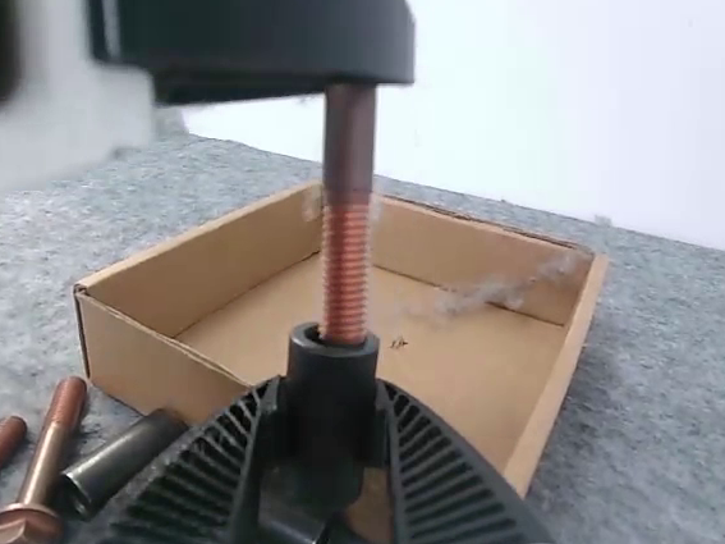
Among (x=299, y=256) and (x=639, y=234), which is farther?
(x=639, y=234)

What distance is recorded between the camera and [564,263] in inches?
11.36

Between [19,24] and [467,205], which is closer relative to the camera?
[19,24]

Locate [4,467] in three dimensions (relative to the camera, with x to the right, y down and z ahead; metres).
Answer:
(-0.117, 0.064, 0.188)

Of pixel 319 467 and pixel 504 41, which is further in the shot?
pixel 504 41

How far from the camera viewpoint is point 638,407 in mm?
244

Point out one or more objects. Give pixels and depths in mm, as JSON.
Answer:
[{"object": "black sleeve", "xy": [329, 394], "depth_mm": 114}, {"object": "spare sleeve", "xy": [116, 462], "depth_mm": 175}]

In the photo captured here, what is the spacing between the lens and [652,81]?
377 millimetres

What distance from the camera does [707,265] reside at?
0.378 meters

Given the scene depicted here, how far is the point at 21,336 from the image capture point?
252mm

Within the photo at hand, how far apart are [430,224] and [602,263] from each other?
0.093 metres

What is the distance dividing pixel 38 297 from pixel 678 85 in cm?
39.4

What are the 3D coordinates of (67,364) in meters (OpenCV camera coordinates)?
(-0.122, 0.038, 0.239)

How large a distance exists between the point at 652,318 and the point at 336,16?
28.8 centimetres

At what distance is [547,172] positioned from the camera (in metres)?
0.428

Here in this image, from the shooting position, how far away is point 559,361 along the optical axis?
0.630 feet

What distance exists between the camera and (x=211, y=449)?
0.331ft

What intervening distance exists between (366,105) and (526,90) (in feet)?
1.141
